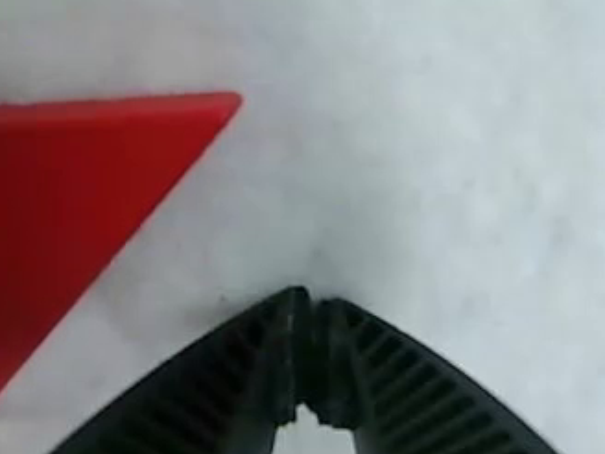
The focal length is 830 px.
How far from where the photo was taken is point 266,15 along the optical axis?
9.9 cm

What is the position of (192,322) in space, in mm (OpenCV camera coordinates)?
(-15, 13, 119)

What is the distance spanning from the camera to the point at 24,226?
0.368 feet

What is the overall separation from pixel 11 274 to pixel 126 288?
0.049 ft

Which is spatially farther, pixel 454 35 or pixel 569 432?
pixel 569 432

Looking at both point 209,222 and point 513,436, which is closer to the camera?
point 513,436

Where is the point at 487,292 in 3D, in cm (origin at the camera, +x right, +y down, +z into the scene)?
(2.5, 0.9, 11.3)

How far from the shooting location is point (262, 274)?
115 mm

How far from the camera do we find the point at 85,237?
11.3 centimetres

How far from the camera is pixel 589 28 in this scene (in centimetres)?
9.6

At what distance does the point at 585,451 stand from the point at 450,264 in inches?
1.47

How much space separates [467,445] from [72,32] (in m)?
0.067

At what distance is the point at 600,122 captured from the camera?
0.101 m

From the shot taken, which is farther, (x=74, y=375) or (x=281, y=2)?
(x=74, y=375)

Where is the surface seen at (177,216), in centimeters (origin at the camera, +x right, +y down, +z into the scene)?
(-1.7, -0.1, 11.2)

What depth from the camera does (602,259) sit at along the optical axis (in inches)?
4.28

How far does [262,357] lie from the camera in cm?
10.3

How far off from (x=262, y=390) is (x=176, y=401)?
1.0 cm

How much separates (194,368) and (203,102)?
0.033 metres

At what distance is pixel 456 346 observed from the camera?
0.117m

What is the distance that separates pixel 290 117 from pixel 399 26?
0.018 meters
